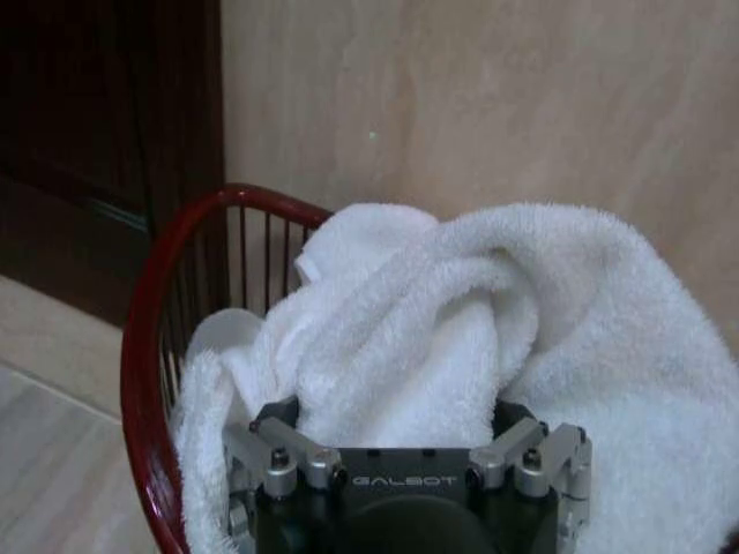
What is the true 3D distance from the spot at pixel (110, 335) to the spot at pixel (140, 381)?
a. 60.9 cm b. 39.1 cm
a

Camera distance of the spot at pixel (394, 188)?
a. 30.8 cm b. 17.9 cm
a

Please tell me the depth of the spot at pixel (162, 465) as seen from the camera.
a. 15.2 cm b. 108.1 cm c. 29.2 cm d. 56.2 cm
a

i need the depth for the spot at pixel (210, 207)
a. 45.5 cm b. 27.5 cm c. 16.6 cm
b

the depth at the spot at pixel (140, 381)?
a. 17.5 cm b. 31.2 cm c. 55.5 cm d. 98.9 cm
a

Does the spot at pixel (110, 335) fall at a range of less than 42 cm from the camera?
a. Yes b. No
b

